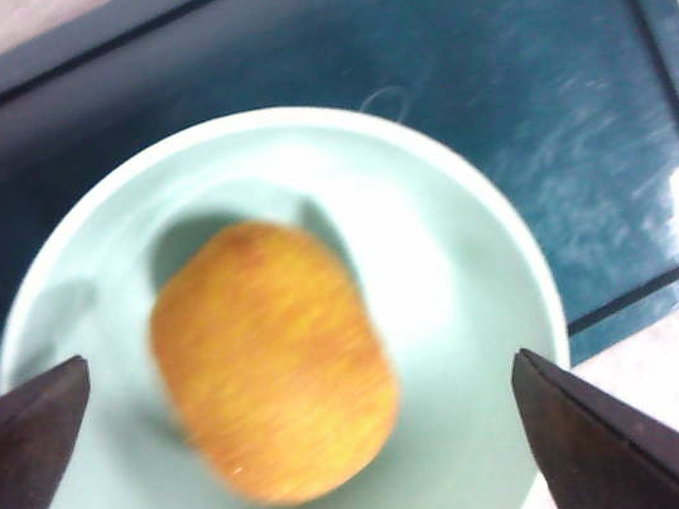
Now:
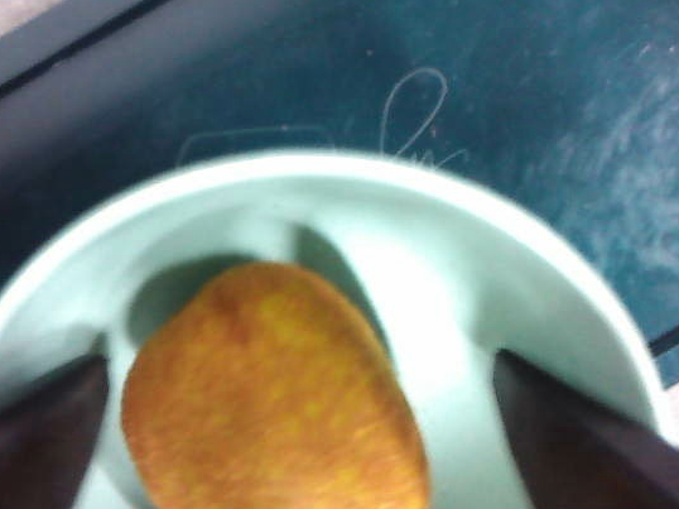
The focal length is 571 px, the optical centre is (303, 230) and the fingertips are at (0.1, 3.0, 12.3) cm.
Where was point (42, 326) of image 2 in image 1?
[73, 272]
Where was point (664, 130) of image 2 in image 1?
[582, 150]
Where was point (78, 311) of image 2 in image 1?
[103, 259]
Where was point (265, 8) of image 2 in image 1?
[259, 29]
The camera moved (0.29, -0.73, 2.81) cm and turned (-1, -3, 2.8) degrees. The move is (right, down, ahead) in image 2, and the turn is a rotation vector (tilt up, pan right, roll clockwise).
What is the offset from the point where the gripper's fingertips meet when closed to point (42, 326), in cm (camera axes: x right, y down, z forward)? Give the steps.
Same point in image 1: (73, 272)
Lens distortion: small
Without the rotation = (73, 272) rotated by (1, 3, -2.8) degrees = (109, 272)
Parallax in x = 109 - 42 = 67 px
Pixels from centre = 109 - 303 = -194 px
Depth = (focal length * move right - pixels from centre * move ahead) / parallax = (571 * 0.29 - (-194) * 2.81) / 67 = (165.59 - (-545.14)) / 67 = 710.73 / 67 = 10.6 cm
Right of the camera = (x - centre x) * depth / focal length = (42 - 303) * 10.6 / 571 = -4.8 cm
Down from the camera = (y - centre y) * depth / focal length = (326 - 230) * 10.6 / 571 = 1.8 cm
From the fingertips = (right, down, depth) - fingertips = (-4.8, 1.8, 10.6) - (0.1, 3.0, 12.3) = (-4.9, -1.2, -1.7) cm
Between the fingers? maybe
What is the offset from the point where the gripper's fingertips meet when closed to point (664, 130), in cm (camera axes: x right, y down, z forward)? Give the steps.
Same point in image 1: (582, 150)
Lens distortion: small
Without the rotation = (582, 150) rotated by (1, 3, -2.8) degrees = (616, 123)
Parallax in x = 616 - 664 = -48 px
Pixels from centre = 616 - 303 = 313 px
Depth = (focal length * move right - pixels from centre * move ahead) / parallax = (571 * 0.29 - 313 * 2.81) / (-48) = (165.59 - 879.53) / (-48) = -713.94 / (-48) = 14.9 cm
Right of the camera = (x - centre x) * depth / focal length = (664 - 303) * 14.9 / 571 = 9.4 cm
Down from the camera = (y - centre y) * depth / focal length = (130 - 230) * 14.9 / 571 = -2.6 cm
From the fingertips = (right, down, depth) - fingertips = (9.4, -2.6, 14.9) - (0.1, 3.0, 12.3) = (9.3, -5.6, 2.6) cm
Between the fingers? no
